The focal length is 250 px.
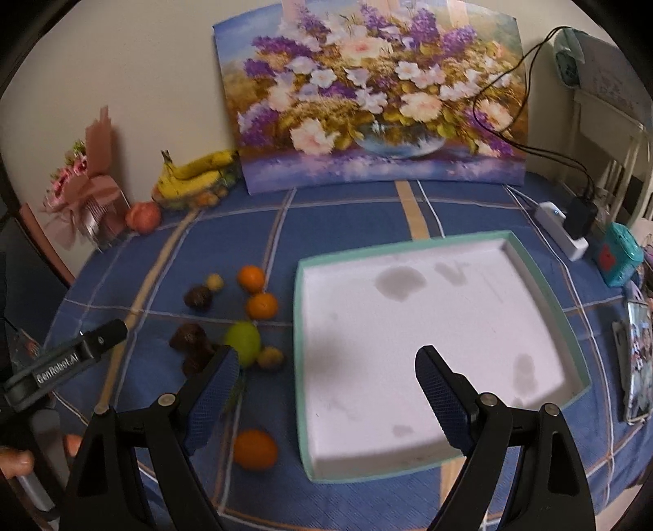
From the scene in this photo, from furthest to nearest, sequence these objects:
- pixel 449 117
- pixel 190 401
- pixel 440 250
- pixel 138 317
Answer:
1. pixel 449 117
2. pixel 138 317
3. pixel 440 250
4. pixel 190 401

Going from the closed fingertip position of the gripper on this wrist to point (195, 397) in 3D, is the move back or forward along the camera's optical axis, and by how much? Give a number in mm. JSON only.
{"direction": "back", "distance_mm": 60}

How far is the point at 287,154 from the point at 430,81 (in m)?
0.301

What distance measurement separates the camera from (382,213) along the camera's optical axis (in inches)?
14.45

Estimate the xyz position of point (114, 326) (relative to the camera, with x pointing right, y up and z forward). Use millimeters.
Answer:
(-164, -36, 141)

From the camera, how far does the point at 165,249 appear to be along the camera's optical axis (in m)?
0.411

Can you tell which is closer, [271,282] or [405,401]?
[405,401]

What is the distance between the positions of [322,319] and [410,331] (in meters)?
0.095

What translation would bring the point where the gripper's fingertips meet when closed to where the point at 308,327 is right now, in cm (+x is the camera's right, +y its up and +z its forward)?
(-1.9, -1.4, 13.5)

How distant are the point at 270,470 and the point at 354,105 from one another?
516 millimetres

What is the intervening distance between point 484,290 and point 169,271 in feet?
1.543

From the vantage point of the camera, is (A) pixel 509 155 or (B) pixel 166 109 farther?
(B) pixel 166 109

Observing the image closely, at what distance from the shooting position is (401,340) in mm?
238

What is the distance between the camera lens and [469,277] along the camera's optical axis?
0.890 ft

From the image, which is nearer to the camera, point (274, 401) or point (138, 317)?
point (274, 401)

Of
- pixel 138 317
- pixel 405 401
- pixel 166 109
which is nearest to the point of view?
pixel 405 401

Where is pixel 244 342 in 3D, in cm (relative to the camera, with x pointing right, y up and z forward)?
(-7.9, -6.0, 23.2)

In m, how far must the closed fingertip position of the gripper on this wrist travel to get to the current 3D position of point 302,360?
0.100

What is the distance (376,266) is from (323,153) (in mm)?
253

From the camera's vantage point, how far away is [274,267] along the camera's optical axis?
0.332 m

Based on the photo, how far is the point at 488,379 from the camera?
192 millimetres

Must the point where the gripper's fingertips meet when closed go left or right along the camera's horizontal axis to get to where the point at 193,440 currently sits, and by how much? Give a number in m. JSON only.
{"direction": "left", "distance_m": 0.043}

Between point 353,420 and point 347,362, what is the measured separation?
0.058 metres

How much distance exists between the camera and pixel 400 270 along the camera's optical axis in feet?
0.967

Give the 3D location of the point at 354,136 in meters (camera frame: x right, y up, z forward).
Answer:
(0.052, 0.256, 0.390)

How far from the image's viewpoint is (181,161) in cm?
49.8

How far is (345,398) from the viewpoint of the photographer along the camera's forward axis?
211 mm
